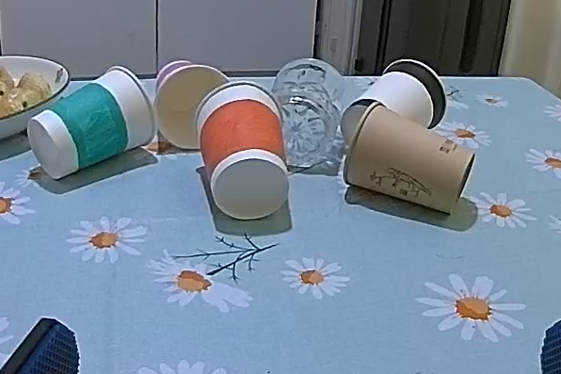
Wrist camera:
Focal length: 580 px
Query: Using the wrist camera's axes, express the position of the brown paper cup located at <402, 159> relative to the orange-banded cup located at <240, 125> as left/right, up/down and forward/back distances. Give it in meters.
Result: Right by 0.118 m, down by 0.024 m and forward by 0.011 m
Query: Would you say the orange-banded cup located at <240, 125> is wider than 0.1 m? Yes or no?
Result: No
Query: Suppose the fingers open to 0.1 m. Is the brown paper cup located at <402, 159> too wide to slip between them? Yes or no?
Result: No
